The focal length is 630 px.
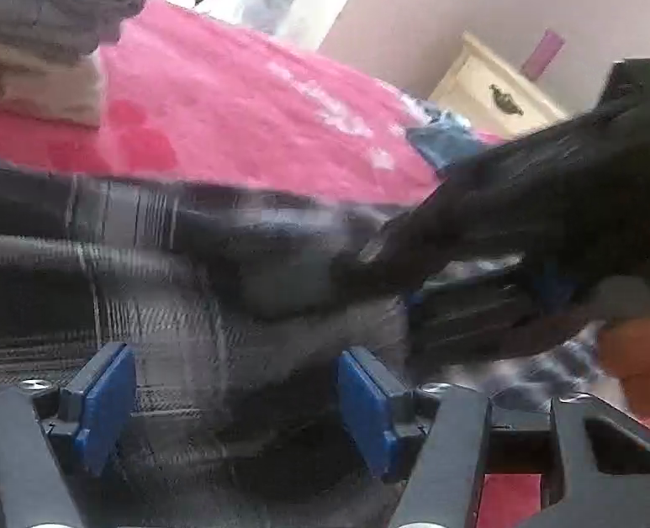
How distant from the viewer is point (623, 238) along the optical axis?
0.180 metres

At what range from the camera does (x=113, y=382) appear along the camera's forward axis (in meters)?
0.118

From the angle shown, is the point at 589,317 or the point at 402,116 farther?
the point at 402,116

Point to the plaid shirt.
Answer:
(0,280)

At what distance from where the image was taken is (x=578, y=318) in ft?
0.630

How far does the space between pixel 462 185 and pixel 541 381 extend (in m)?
0.318

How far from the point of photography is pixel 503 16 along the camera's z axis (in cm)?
188.6

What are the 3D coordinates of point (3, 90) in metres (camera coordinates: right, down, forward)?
(-0.183, -0.098, 0.315)

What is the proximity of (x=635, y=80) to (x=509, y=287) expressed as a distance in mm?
93

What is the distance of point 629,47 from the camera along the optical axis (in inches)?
70.69

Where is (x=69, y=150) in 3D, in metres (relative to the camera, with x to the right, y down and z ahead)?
(-0.149, -0.065, 0.341)

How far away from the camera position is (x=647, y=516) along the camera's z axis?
0.218 ft

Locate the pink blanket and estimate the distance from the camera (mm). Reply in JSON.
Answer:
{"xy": [252, 95], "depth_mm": 564}

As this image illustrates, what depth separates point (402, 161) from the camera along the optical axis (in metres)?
0.660

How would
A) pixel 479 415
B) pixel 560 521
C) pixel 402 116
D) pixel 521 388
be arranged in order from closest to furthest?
pixel 560 521 < pixel 479 415 < pixel 521 388 < pixel 402 116

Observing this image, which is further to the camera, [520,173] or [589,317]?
[589,317]

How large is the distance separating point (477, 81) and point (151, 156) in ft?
5.186

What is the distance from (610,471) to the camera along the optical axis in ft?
0.279

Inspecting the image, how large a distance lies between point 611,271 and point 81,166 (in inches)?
11.08
